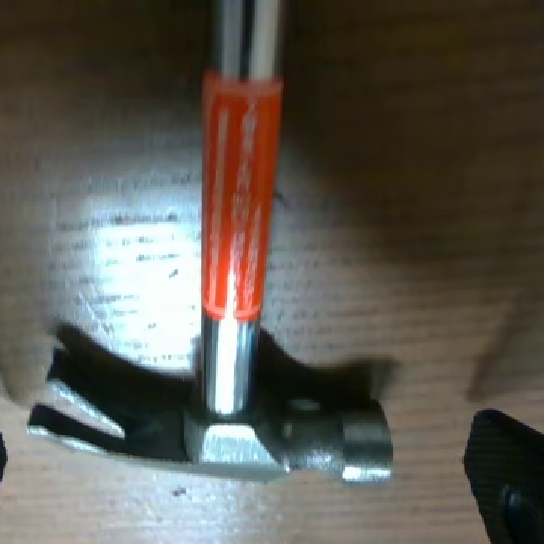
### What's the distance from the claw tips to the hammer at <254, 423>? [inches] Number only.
0.4

